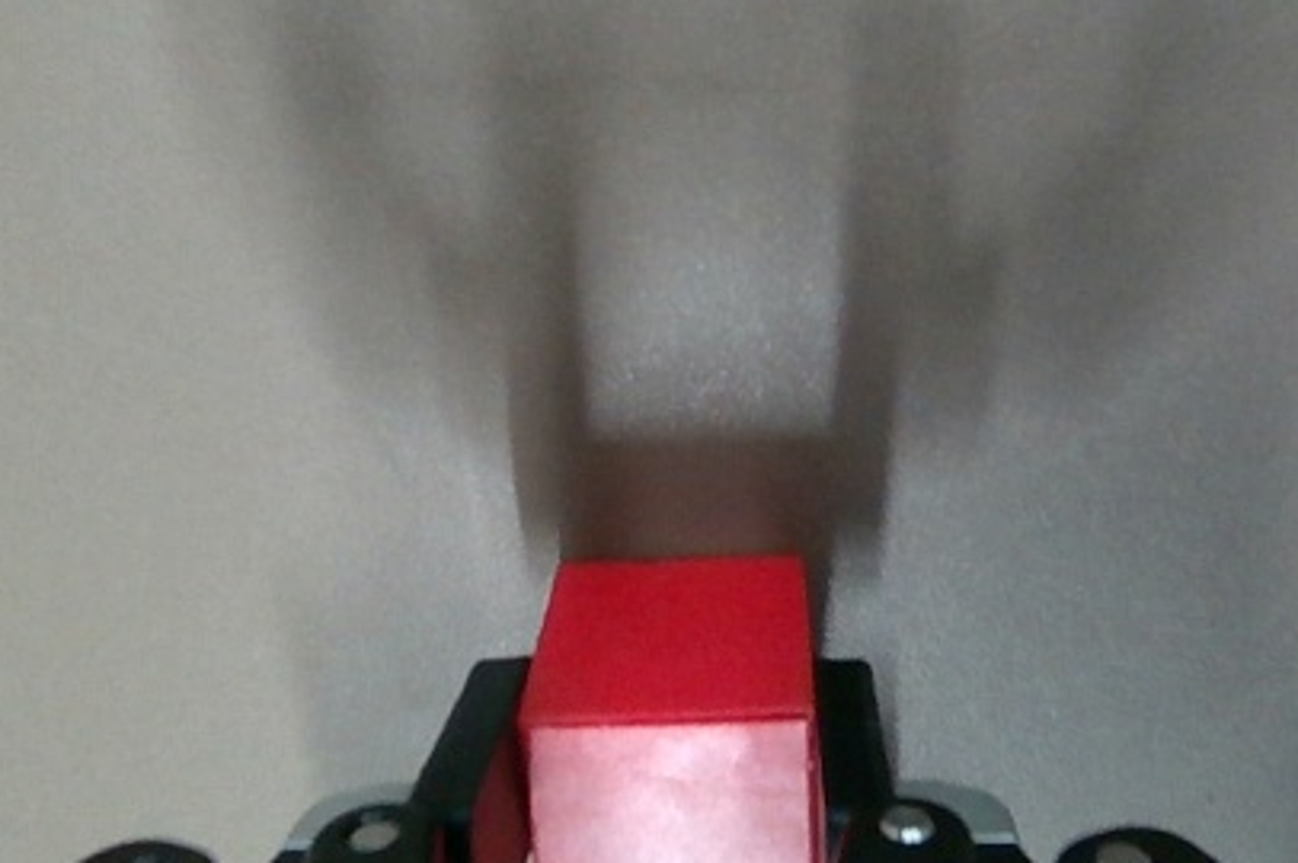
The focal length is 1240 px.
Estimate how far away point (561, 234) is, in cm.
15.9
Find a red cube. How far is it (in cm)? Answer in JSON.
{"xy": [669, 691], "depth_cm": 14.3}
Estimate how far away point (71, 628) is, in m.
0.182
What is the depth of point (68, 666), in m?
0.184
